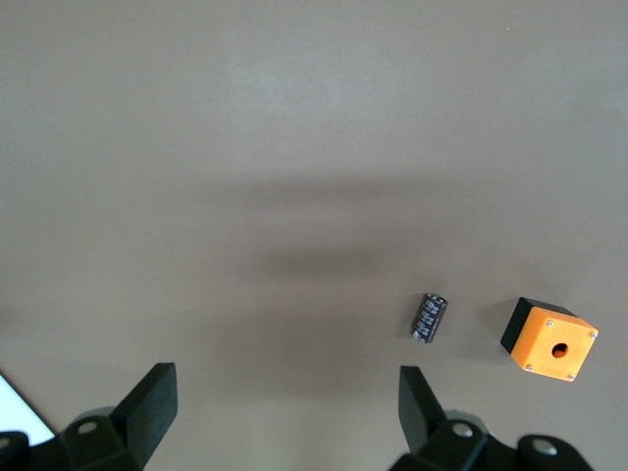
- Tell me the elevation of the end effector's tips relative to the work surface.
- ~0.341 m.
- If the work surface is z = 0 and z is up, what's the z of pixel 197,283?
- ~0.000 m.
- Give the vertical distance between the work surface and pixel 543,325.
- ~0.060 m.
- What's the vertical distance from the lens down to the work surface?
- ~0.483 m.
